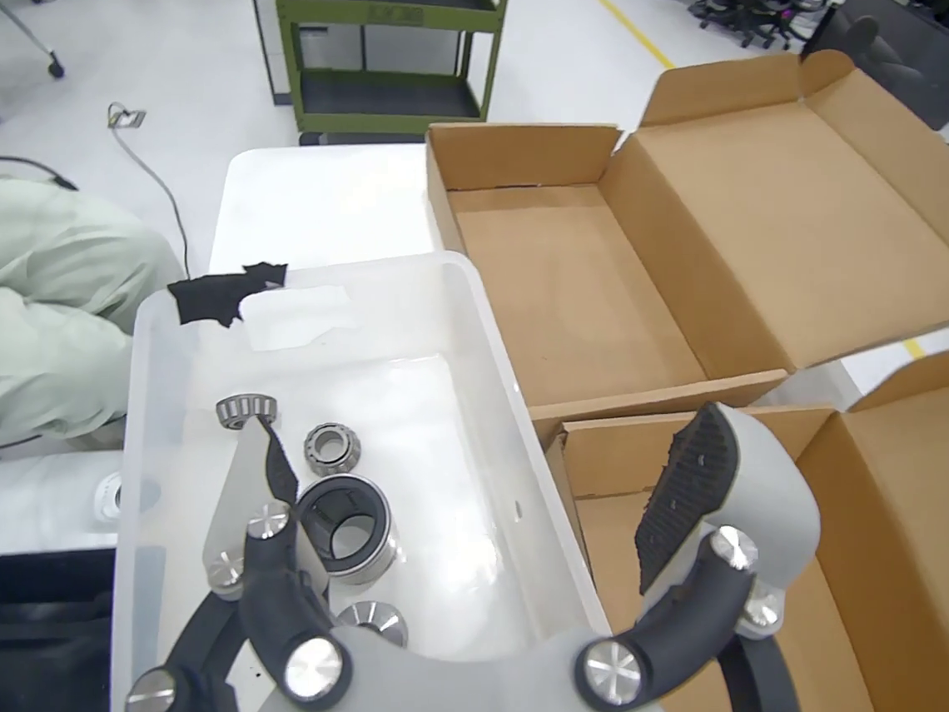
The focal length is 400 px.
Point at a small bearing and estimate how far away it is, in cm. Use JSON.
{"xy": [333, 450], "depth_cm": 28.5}
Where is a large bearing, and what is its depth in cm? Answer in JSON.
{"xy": [351, 530], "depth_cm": 23.4}
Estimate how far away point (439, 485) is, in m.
0.28
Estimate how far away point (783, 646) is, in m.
0.25
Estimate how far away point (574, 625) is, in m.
0.18
